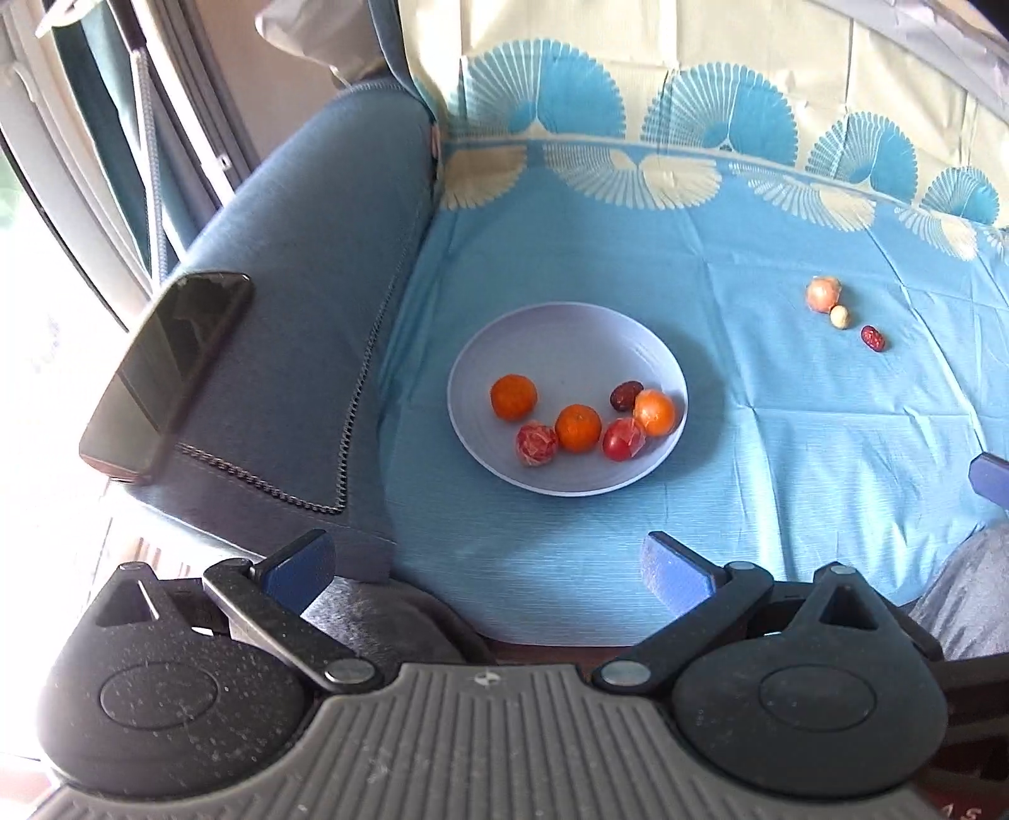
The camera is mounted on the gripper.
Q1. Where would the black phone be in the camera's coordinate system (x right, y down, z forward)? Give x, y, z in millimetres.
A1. (-212, -9, 227)

